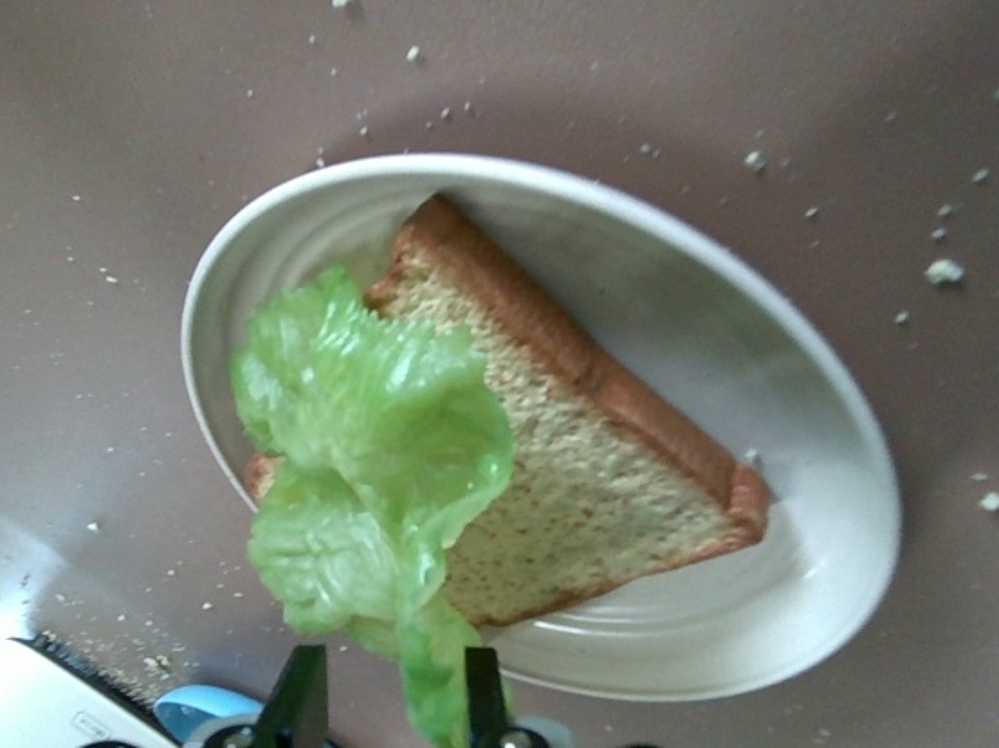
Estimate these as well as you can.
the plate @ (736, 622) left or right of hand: Right.
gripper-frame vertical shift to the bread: Up: 4.3 cm.
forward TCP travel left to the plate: 4.1 cm.
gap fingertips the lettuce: 7.0 cm.
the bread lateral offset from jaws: Right: 5.7 cm.
